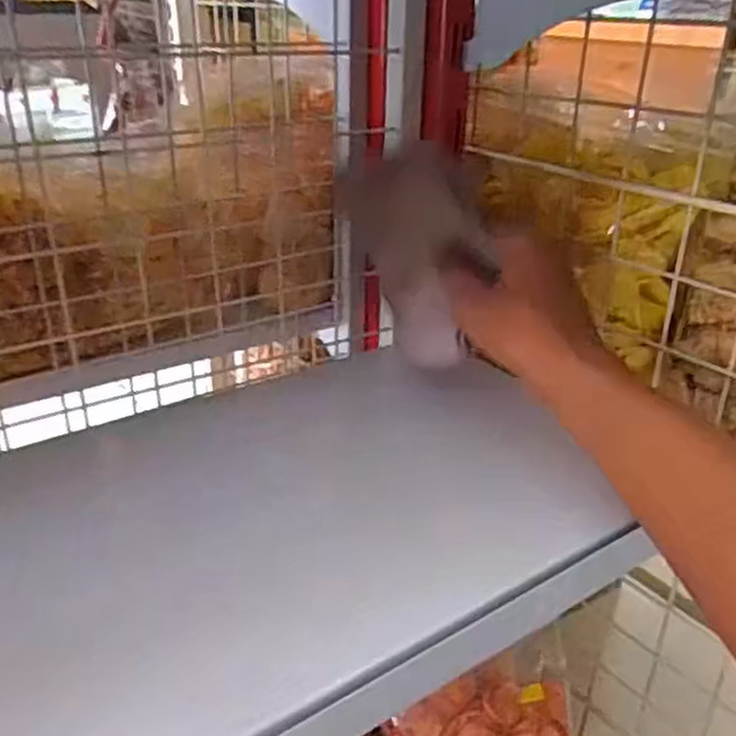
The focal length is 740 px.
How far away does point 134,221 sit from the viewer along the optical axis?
1.823 feet

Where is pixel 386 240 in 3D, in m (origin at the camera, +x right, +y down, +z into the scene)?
(0.013, -0.095, 0.559)

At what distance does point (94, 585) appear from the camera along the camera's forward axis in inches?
25.75

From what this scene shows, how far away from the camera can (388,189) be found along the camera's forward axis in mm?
538

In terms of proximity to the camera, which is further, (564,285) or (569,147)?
(569,147)

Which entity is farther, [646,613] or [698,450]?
[646,613]

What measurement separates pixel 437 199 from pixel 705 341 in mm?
205

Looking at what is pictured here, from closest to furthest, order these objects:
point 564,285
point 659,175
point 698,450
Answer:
point 698,450 → point 564,285 → point 659,175

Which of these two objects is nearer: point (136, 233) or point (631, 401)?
point (631, 401)

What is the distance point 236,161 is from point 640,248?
32.3 cm

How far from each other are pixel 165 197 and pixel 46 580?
34.7cm

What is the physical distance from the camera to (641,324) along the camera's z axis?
0.562 meters

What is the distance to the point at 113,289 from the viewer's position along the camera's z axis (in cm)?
57.8

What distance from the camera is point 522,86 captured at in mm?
565

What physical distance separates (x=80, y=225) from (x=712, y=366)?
44.9cm

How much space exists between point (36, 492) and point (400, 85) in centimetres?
44.3

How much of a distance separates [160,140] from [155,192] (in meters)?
0.041

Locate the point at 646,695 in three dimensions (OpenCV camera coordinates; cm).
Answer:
(23.1, 27.1, 61.0)

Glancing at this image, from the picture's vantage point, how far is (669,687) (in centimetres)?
58.8

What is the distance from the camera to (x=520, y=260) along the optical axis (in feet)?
1.496

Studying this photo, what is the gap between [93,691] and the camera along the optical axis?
650mm

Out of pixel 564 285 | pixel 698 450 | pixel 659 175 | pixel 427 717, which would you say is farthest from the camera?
pixel 427 717

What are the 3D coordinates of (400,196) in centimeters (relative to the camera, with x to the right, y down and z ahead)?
(2.3, -12.3, 53.7)
